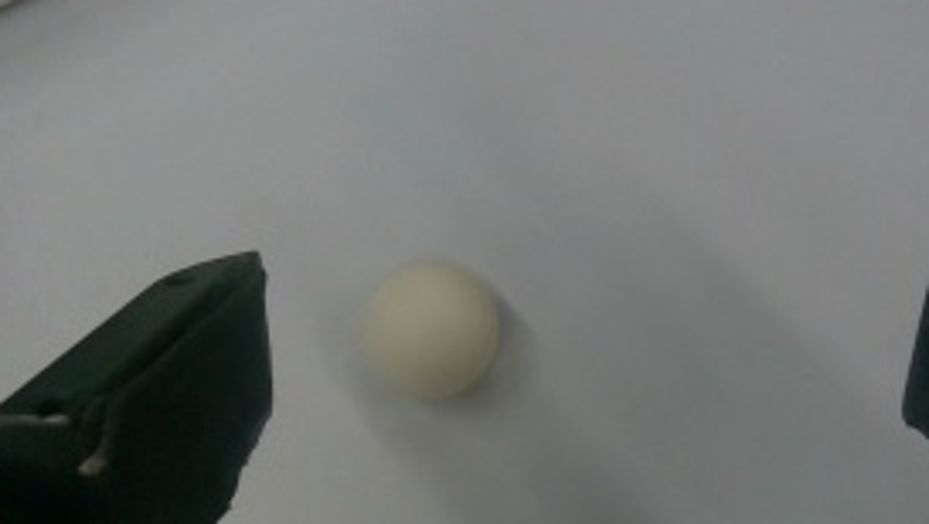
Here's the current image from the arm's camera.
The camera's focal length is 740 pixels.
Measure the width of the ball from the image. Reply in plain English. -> Side to side, the width of the ball is about 4.0 cm.
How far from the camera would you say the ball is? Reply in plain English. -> In camera coordinates, the ball has a depth of 19.9 cm.
